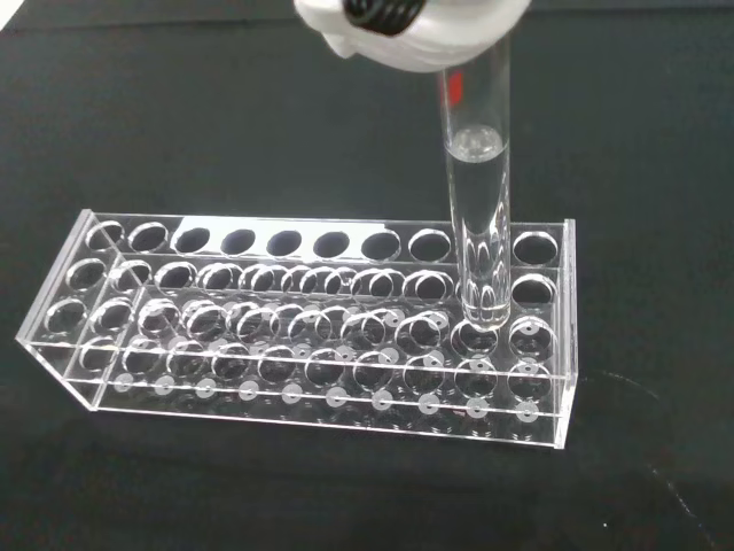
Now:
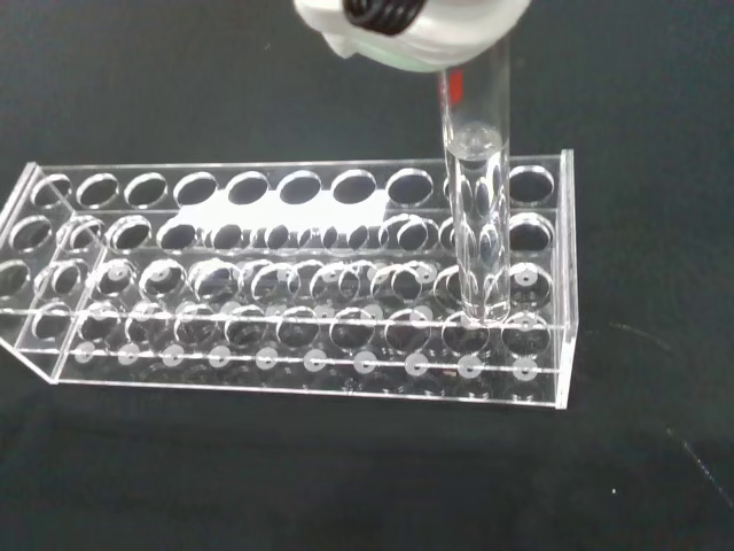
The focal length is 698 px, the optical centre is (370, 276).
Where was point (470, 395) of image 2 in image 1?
[474, 433]
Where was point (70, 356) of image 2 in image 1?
[109, 386]
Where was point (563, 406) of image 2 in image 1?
[561, 447]
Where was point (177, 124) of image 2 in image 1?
[209, 172]
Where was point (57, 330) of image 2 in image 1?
[104, 362]
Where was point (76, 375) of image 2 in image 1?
[114, 404]
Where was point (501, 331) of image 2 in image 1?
[507, 377]
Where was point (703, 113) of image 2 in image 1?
[690, 183]
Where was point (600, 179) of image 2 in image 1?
[596, 240]
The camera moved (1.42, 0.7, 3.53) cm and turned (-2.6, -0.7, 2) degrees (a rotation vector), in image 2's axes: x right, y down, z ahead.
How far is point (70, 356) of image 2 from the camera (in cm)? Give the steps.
Same point in image 1: (109, 386)
Lens distortion: small
Corrected for the turn = (109, 386) rotated by (2.6, 0.7, -2) degrees = (124, 362)
Parallax in x = 124 - 70 = 54 px
Pixels from centre = 124 - 370 = -246 px
Depth = (focal length * move right - pixels from centre * move ahead) / parallax = (698 * 1.42 - (-246) * 3.53) / 54 = (991.16 - (-868.38)) / 54 = 1859.54 / 54 = 34.4 cm
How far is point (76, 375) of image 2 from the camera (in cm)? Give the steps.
Same point in image 1: (114, 404)
Lens distortion: small
Corrected for the turn = (114, 404) rotated by (2.6, 0.7, -2) degrees = (130, 380)
Parallax in x = 130 - 76 = 54 px
Pixels from centre = 130 - 370 = -240 px
Depth = (focal length * move right - pixels from centre * move ahead) / parallax = (698 * 1.42 - (-240) * 3.53) / 54 = (991.16 - (-847.2)) / 54 = 1838.36 / 54 = 34.0 cm
